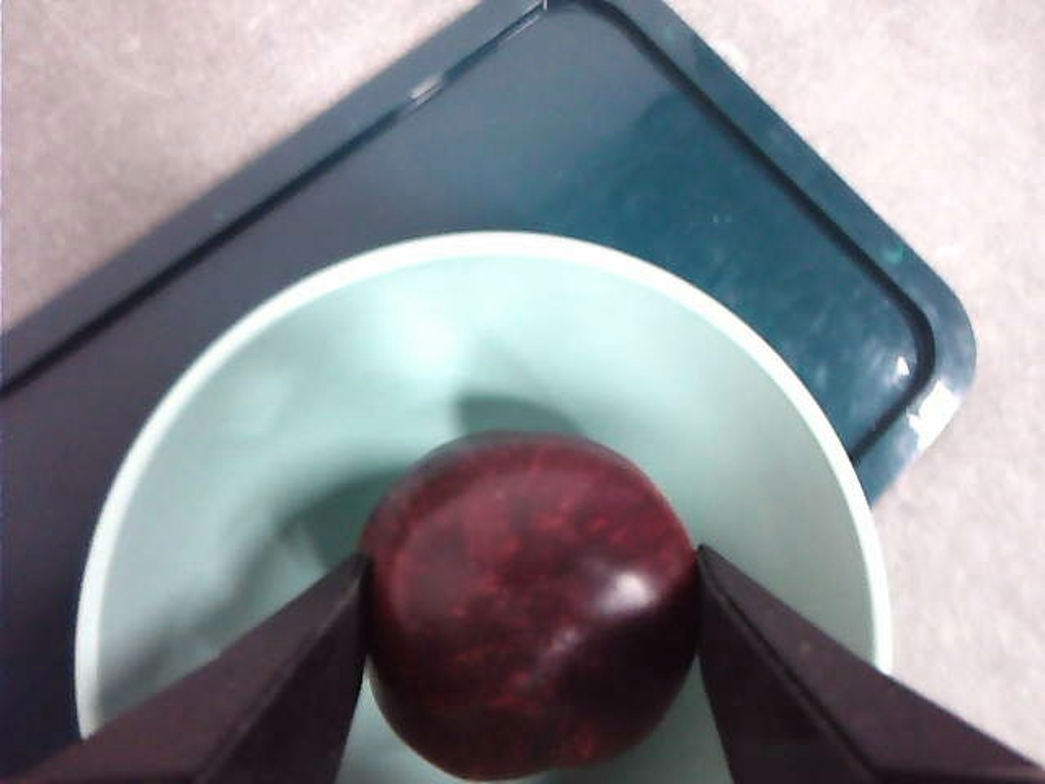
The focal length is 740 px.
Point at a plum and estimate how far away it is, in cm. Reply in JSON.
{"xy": [531, 629], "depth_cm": 10.2}
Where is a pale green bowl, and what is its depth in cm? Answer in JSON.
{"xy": [490, 343], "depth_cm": 14.9}
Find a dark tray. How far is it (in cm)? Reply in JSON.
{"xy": [686, 146], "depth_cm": 20.4}
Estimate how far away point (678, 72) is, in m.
0.206
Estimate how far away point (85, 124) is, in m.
0.181
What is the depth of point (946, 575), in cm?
18.8
